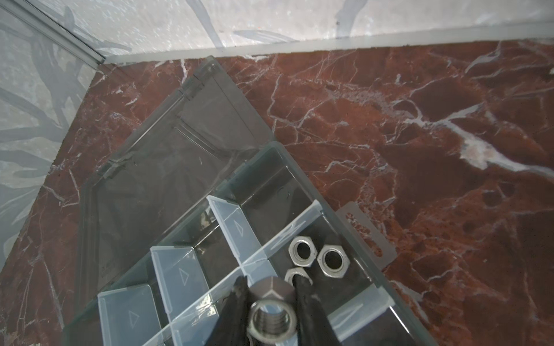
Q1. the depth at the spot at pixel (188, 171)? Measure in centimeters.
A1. 26.6 cm

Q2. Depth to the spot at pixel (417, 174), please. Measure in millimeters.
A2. 168 mm

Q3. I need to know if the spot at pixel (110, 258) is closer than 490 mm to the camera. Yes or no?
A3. yes

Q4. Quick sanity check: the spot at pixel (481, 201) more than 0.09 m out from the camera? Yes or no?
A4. yes

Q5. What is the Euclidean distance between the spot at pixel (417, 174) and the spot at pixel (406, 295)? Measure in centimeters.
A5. 9.3 cm

